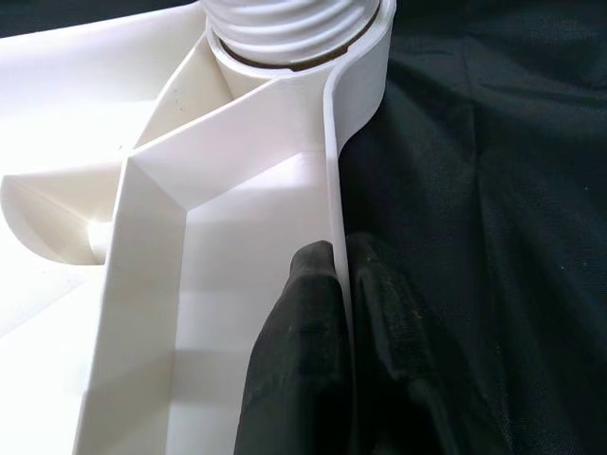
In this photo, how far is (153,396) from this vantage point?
0.366 ft

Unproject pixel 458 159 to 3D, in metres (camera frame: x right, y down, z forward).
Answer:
(0.047, -0.022, 0.119)

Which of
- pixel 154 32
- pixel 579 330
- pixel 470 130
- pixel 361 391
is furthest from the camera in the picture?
pixel 154 32

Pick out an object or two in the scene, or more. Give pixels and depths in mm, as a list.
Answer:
- socket (293, 37): 99 mm

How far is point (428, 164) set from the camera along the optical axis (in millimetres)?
120

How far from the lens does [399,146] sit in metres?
0.125

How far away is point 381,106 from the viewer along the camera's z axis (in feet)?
0.430

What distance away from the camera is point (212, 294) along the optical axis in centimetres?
13.1

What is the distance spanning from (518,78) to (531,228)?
2.19 inches

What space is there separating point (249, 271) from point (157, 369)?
0.041m

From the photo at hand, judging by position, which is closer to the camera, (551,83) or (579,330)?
(579,330)

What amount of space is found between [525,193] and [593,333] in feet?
0.131

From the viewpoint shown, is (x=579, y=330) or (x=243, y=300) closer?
(x=579, y=330)

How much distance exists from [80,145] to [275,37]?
127 mm

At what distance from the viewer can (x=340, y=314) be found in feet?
0.211

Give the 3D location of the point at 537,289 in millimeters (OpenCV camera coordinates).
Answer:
(59, 15, 98)

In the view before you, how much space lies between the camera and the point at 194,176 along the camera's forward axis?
138 millimetres

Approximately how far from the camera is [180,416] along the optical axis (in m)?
0.117
